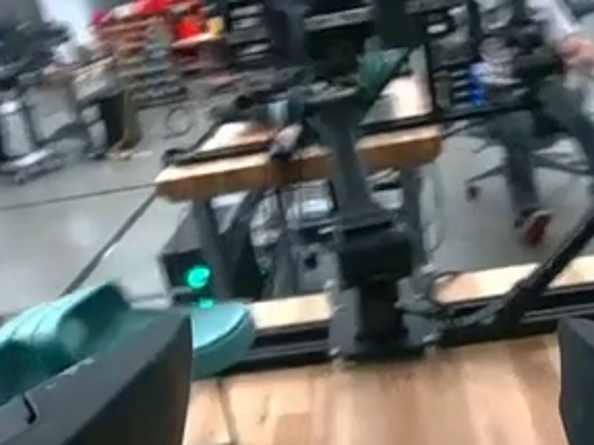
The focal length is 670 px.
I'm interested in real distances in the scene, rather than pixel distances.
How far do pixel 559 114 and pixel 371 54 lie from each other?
2803mm

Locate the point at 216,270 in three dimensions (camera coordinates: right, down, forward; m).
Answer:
(-0.256, 0.153, 2.165)

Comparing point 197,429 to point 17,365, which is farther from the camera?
point 197,429

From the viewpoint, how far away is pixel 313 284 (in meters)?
2.776

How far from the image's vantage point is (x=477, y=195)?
12.096 ft

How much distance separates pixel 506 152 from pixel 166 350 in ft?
11.075

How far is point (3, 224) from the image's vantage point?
4870mm

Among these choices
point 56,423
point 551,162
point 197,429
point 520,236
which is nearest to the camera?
point 56,423

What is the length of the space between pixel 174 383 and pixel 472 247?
310.4 cm

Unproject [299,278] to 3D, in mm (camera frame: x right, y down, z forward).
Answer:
(12, 229, 2745)

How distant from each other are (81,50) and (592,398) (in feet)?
19.661

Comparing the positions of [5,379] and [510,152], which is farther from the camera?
[510,152]

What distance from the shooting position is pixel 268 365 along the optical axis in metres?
0.820

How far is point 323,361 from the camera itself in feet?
2.655

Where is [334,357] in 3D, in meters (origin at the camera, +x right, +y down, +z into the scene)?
(0.045, 0.159, 0.789)

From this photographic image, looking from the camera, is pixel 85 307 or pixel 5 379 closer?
pixel 5 379

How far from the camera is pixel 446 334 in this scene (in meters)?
0.783

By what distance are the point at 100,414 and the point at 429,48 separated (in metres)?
0.516

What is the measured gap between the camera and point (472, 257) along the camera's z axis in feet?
9.730

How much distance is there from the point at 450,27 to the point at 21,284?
359.8cm

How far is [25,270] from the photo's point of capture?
3.908 m

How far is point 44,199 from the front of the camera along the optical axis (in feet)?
17.401

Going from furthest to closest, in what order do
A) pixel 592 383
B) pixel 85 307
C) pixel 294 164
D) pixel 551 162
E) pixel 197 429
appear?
1. pixel 551 162
2. pixel 294 164
3. pixel 197 429
4. pixel 85 307
5. pixel 592 383
